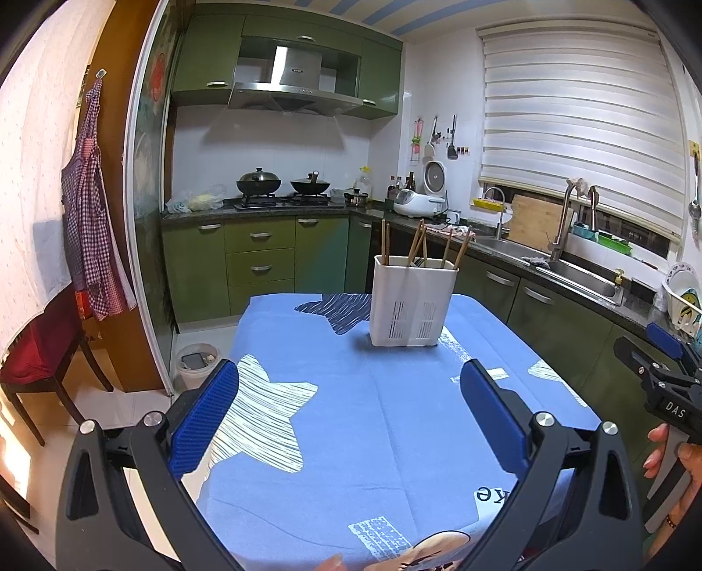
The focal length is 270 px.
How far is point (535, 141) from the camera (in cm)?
113.9
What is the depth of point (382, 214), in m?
1.749
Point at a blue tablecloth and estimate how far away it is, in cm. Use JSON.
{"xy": [351, 422], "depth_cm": 32.2}
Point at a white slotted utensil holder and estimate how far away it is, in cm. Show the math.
Location: (411, 302)
Edge pixels: (371, 299), (448, 305)
Span in the image = sqrt((448 - 371)^2 + (305 - 299)^2) = 77 px
Physical span ≈ 14.0 cm
Depth = focal length * physical span / span in the image = 270 * 14.0 / 77 = 49.1 cm
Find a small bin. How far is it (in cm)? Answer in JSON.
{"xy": [198, 363], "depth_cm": 116.2}
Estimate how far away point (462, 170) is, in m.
1.606
